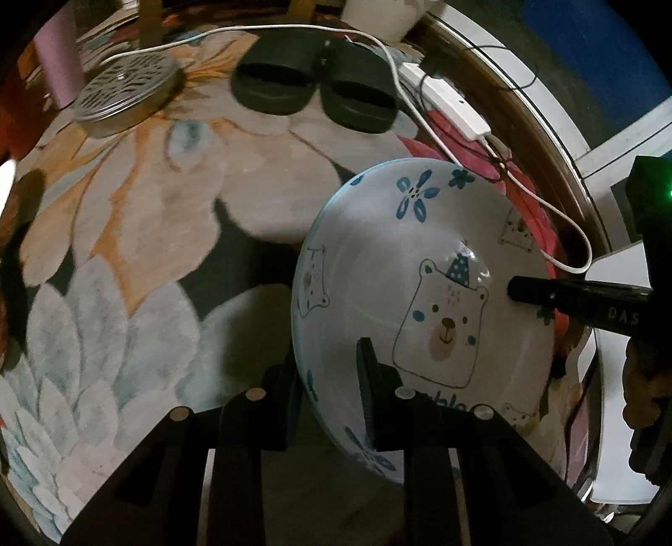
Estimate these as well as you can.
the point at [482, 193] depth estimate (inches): 6
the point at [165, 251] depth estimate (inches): 6
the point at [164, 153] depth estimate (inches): 7
